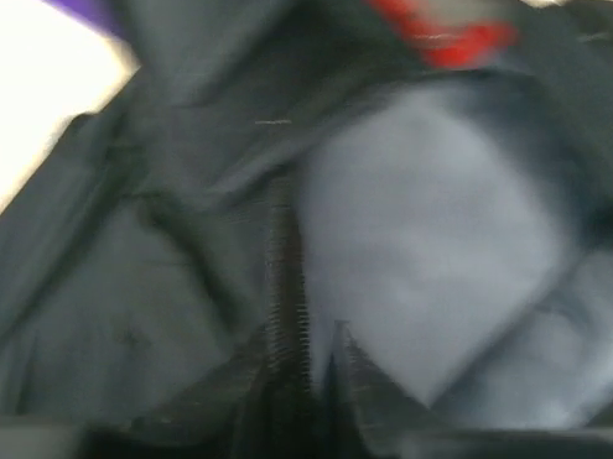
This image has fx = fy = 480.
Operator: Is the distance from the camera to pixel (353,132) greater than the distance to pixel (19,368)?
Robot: no
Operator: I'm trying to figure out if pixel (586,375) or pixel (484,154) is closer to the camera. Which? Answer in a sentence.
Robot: Pretty sure it's pixel (586,375).
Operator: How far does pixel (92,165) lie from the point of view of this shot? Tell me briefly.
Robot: Around 28.1 cm.
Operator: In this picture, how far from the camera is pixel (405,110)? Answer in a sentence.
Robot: The camera is 25.8 cm from pixel (405,110).
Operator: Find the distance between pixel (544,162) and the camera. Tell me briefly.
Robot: Looks like 24.6 cm.
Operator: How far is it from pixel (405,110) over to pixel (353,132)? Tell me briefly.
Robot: Roughly 3.0 cm.
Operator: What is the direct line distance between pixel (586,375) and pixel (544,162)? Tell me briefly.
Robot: Approximately 10.9 cm.
